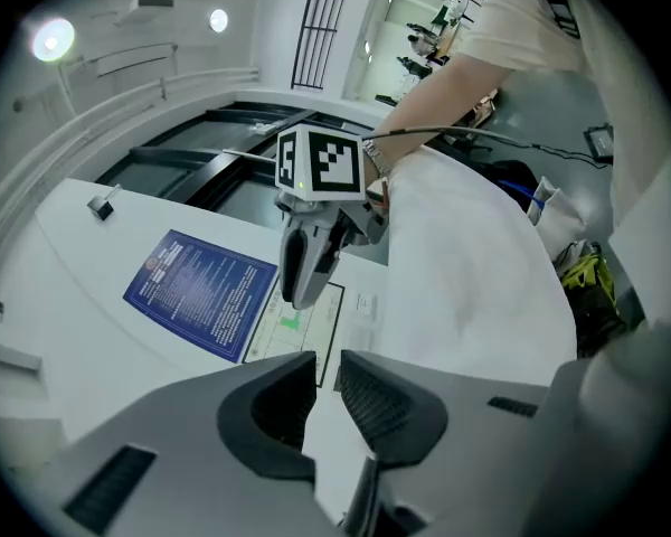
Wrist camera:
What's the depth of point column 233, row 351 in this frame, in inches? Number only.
14.1
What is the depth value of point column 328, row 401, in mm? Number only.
357
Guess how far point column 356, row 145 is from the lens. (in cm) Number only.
14.3
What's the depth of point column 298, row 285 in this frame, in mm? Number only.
186
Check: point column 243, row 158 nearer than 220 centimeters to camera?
Yes
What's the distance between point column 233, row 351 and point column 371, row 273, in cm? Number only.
49.2
